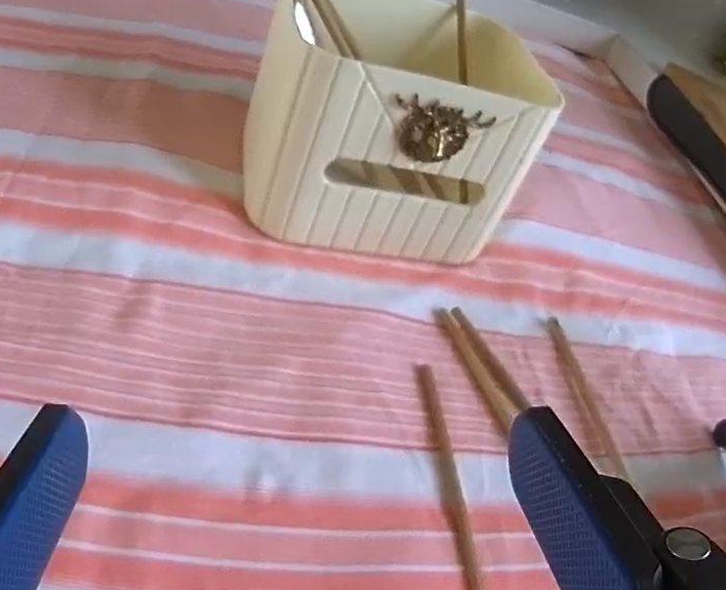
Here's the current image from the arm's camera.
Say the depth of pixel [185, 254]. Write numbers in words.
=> thirty-four centimetres
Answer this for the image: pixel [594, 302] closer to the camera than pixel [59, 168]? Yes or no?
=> no
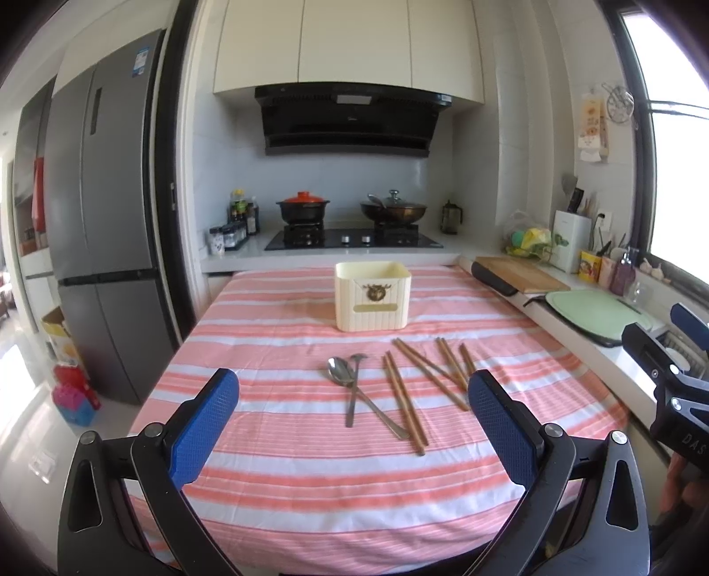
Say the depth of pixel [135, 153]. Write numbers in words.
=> sixty-eight centimetres
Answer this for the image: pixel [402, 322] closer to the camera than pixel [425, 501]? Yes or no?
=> no
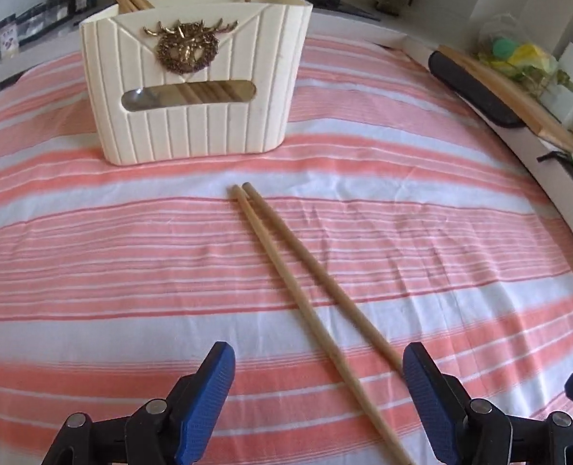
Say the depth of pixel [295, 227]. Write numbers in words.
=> nineteen centimetres
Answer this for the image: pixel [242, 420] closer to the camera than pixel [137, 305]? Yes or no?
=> yes
